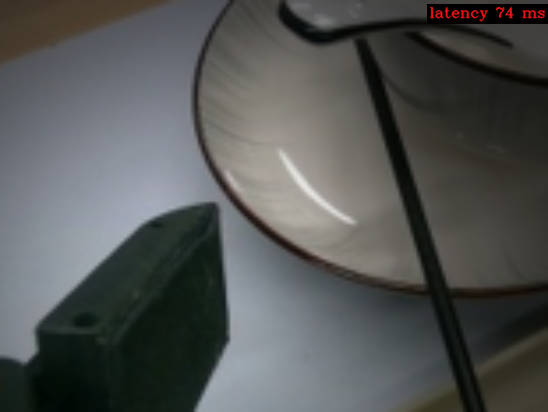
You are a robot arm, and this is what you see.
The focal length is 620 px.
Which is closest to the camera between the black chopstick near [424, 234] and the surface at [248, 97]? black chopstick near [424, 234]
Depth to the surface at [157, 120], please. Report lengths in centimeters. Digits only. 25.4
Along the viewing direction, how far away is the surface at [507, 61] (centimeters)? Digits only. 16.4
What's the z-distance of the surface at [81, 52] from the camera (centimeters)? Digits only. 28.8
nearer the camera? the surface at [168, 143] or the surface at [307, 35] surface at [307, 35]
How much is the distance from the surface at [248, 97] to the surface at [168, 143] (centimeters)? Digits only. 4.0
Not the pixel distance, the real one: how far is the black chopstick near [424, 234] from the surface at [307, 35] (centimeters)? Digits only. 6.0
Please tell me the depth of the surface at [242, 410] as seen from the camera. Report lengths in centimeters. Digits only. 17.8
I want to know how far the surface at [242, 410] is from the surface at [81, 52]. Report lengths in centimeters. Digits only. 18.3
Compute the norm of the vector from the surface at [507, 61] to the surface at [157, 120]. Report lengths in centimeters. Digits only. 14.2
